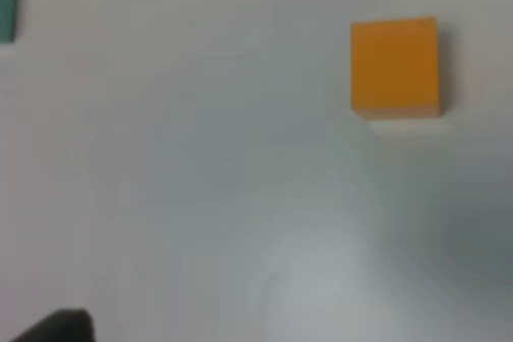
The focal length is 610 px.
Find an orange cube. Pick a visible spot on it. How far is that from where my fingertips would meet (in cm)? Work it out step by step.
Where the fingertips would meet: pixel (347, 335), depth ≈ 12.0 cm
Orange cube: pixel (394, 61), depth ≈ 28.8 cm
Forward = object depth − fingertip depth = 28.8 − 12.0 = 16.8 cm
Right of the fingertips ≈ 2.9 cm
Down from the fingertips ≈ -8.5 cm
Straight-line distance = √(forward² + right² + down²) = √(16.8² + 2.9² + (-8.5)²) = 19.0 cm
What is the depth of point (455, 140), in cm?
31.5
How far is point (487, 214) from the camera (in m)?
0.307
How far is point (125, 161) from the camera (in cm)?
36.1
